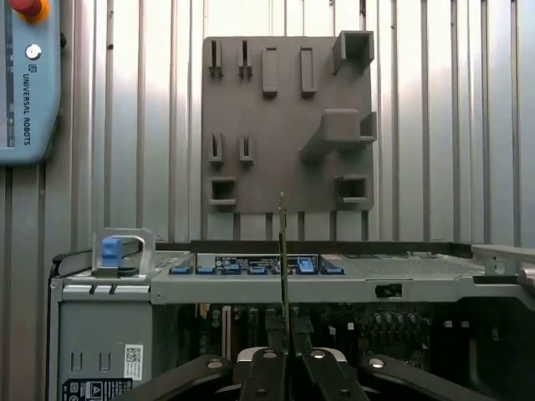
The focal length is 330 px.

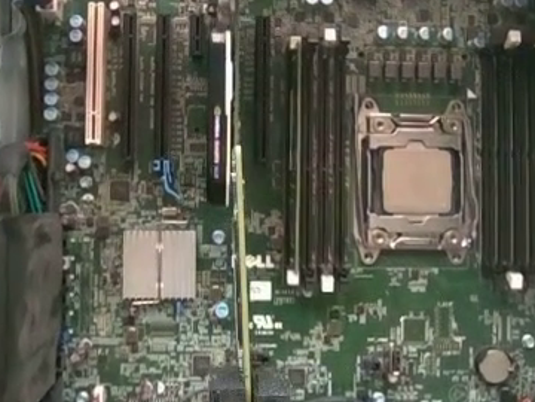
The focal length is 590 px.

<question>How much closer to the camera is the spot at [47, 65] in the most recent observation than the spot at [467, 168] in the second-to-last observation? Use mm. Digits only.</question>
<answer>78</answer>
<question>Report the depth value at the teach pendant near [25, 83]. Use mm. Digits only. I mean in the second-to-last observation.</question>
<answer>364</answer>
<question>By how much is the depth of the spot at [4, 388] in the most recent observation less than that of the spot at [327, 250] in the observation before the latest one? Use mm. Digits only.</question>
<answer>149</answer>
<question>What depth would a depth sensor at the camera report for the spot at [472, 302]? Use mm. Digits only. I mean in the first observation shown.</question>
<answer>387</answer>
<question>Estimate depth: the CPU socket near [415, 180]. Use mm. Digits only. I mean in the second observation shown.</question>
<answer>372</answer>
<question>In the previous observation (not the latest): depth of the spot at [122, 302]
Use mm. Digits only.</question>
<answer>237</answer>
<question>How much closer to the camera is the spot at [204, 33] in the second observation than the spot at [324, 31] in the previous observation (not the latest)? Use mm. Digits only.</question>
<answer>65</answer>
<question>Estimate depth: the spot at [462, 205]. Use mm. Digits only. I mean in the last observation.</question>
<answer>379</answer>
